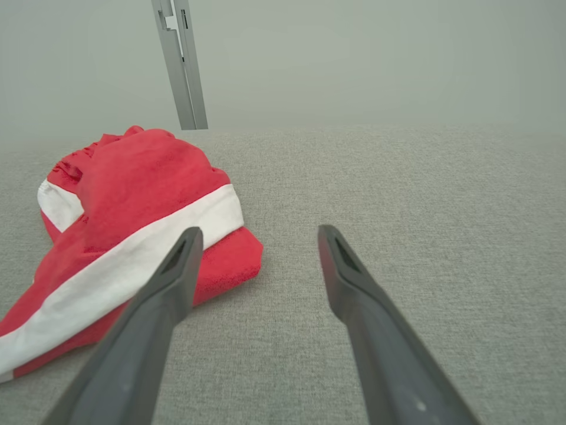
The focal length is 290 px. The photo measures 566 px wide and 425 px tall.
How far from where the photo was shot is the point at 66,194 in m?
0.227

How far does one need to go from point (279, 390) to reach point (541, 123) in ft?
2.958

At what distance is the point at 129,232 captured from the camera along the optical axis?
0.156 m

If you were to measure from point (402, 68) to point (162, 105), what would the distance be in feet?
1.838

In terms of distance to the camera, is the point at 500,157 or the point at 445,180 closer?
the point at 445,180

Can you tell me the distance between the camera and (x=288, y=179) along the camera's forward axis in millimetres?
295

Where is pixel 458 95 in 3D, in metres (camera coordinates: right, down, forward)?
(0.394, -0.265, 0.694)

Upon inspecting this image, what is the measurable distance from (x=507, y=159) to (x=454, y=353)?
0.865 feet

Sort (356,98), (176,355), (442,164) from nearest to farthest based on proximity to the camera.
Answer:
(176,355), (442,164), (356,98)

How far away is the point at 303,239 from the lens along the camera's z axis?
0.229 metres

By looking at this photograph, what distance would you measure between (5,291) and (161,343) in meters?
0.209

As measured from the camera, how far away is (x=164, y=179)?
0.192 meters

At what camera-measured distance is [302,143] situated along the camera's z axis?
36.7 centimetres

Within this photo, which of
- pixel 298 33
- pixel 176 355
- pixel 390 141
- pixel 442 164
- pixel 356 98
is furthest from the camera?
pixel 356 98

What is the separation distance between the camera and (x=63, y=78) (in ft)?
2.116

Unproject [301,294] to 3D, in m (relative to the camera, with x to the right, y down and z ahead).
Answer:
(0.012, 0.053, 0.192)

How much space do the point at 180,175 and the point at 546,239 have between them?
28.1cm

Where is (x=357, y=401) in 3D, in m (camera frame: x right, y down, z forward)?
(0.037, 0.095, 0.150)

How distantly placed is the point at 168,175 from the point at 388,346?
17.4 cm

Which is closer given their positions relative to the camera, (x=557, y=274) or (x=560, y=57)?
(x=557, y=274)

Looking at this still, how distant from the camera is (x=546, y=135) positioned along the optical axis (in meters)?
0.401

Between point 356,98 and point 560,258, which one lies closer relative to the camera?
point 560,258

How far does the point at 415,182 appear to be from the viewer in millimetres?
294
